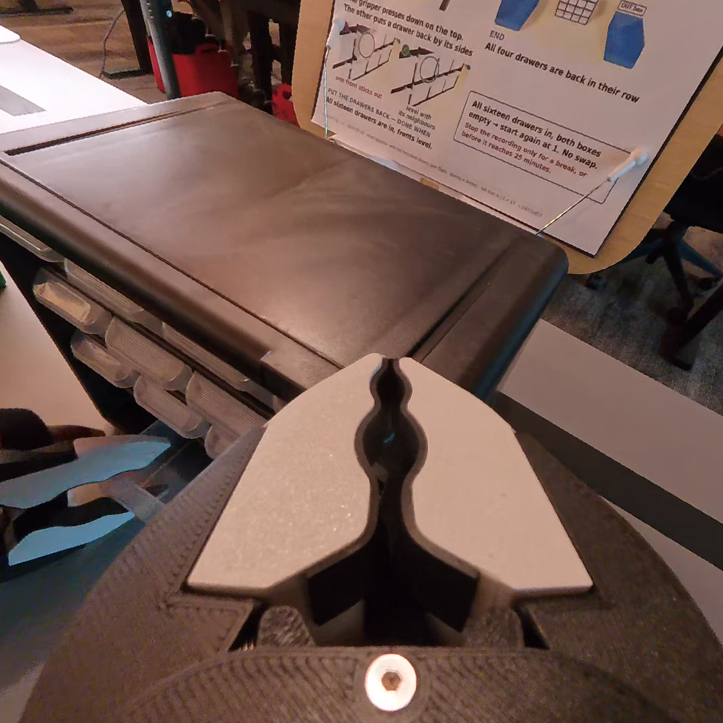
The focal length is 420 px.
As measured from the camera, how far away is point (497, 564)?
0.064 m

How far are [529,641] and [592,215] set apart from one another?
322 millimetres

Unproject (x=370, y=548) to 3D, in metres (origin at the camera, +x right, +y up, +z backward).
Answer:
(0.002, -0.033, -0.072)

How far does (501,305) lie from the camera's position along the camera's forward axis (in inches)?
7.07

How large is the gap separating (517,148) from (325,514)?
1.085 ft

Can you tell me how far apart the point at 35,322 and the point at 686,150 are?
554 millimetres

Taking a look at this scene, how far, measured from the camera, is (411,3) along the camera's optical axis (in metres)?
0.333

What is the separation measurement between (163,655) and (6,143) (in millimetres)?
255

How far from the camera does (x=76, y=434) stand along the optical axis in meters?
0.271

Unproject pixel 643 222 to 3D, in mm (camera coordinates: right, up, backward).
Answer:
(199, 96, -290)

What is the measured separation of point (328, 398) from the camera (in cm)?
10.7

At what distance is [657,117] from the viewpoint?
266 millimetres

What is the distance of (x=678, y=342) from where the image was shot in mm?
1632

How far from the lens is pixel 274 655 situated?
1.98 inches

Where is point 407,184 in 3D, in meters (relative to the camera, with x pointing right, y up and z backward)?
(0.028, 0.098, -0.242)

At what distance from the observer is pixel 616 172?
0.282m
